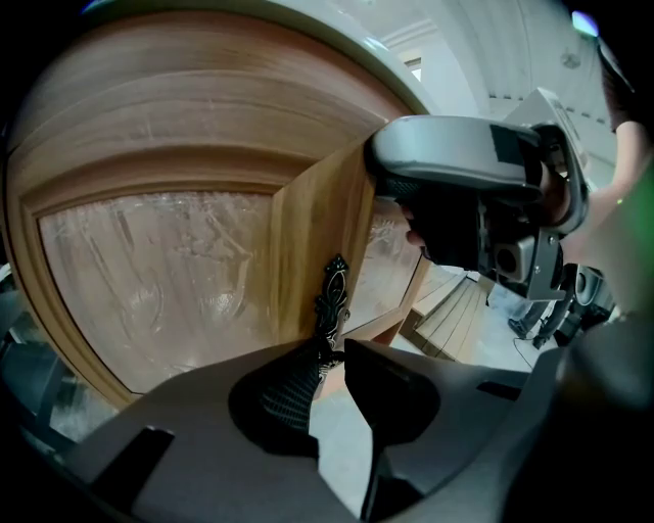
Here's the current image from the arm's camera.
What distance separates the spot at <195, 227> from the camera? Roughly is fine.
6 centimeters.
Less than 14 centimeters between the lens and the ornate black metal handle near <334, 297>? True or false?
True.
depth check: the spot at <394, 219> vs the spot at <393, 337>, which is farther
The spot at <393, 337>.
